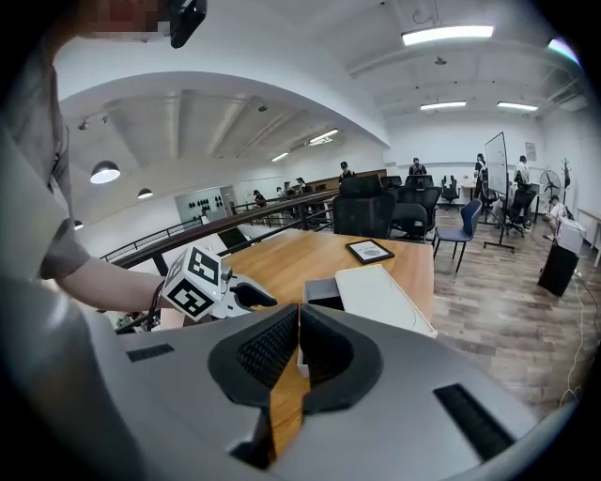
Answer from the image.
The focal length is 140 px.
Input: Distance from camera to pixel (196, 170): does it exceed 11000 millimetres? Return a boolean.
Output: false
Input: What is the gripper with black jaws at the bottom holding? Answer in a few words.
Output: Nothing.
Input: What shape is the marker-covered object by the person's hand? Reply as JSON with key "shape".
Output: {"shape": "cube"}
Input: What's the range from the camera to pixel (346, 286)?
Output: 329 millimetres
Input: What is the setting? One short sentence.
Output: It is a large indoor workspace with white walls, desks and chairs.
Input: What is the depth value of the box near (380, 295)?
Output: 279 millimetres
